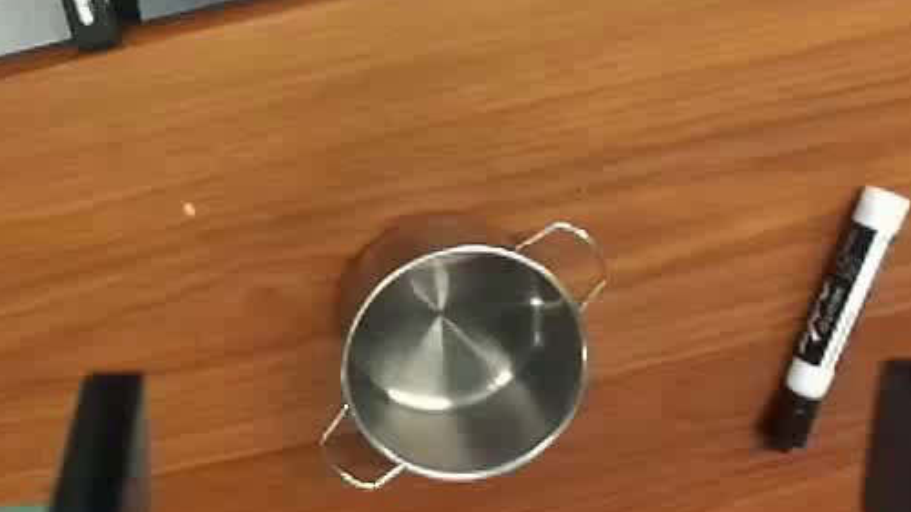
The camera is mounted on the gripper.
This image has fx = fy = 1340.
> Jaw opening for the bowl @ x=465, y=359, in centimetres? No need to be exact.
Probably around 10 cm.
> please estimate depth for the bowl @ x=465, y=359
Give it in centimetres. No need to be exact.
58 cm.
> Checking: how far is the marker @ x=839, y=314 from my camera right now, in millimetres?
It's roughly 582 mm from the lens.
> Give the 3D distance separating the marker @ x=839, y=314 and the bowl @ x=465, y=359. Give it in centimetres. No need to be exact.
Just about 16 cm.
